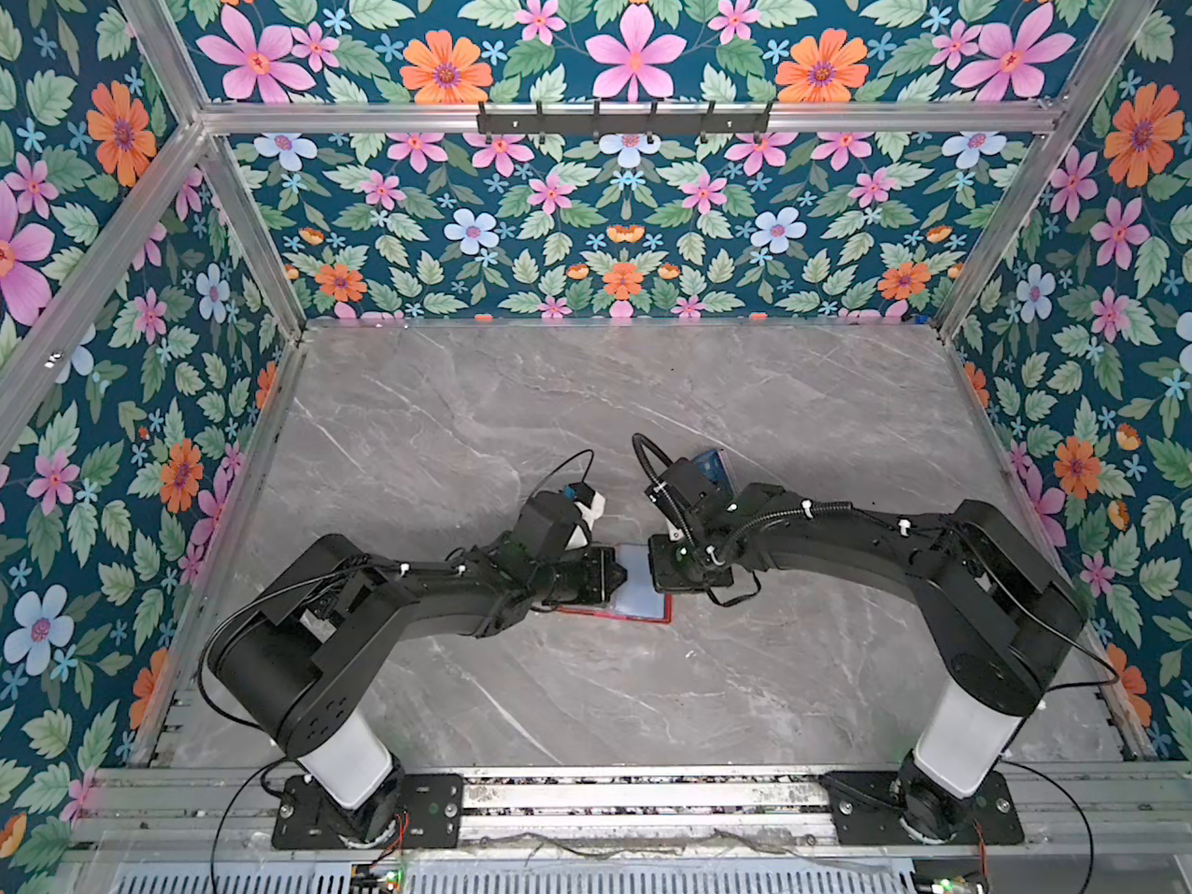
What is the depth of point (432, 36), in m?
0.87
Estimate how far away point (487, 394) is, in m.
1.14
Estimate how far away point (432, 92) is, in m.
0.94
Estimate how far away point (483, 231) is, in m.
1.12
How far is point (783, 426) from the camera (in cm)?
109.3
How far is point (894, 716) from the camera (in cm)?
82.4
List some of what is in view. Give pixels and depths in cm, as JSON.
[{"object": "aluminium front rail", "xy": [119, 821], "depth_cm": 77.6}, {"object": "metal hook rail", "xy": [597, 125], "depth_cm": 94.4}]
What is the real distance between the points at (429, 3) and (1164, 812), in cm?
126.9
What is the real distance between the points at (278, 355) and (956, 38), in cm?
116.5
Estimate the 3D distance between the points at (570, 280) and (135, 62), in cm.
67.4
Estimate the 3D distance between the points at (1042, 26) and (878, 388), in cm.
54.2
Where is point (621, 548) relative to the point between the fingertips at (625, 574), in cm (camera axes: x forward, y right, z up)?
3.3, -0.3, 2.7
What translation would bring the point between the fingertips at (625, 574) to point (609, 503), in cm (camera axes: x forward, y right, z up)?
10.0, -1.8, 7.7
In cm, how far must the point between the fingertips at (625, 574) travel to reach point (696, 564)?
15.6
